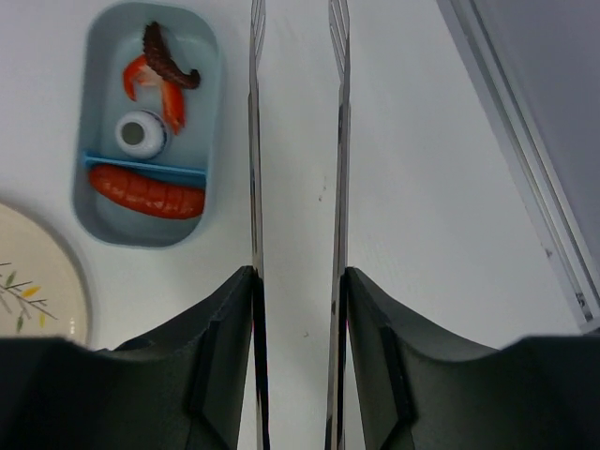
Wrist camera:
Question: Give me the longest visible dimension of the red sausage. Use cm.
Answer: 9.1cm

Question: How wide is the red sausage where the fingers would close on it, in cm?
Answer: 2.8cm

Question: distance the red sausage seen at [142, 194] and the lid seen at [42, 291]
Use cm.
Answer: 12.0cm

